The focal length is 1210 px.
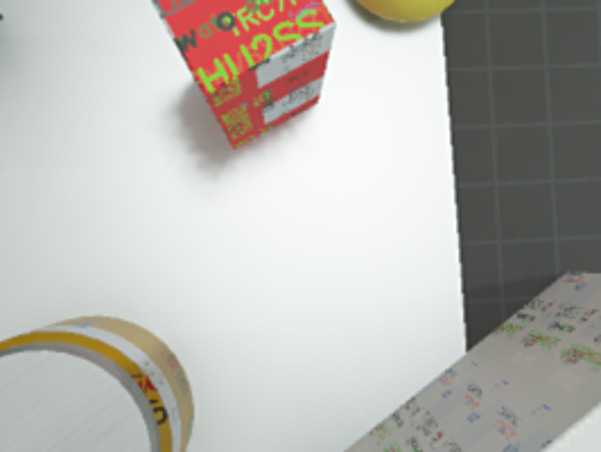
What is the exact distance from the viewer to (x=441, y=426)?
44.5cm

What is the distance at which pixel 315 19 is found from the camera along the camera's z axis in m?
0.351

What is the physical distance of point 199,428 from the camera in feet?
1.777

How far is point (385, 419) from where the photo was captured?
0.539 metres

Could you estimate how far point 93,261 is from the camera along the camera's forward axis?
21.36 inches
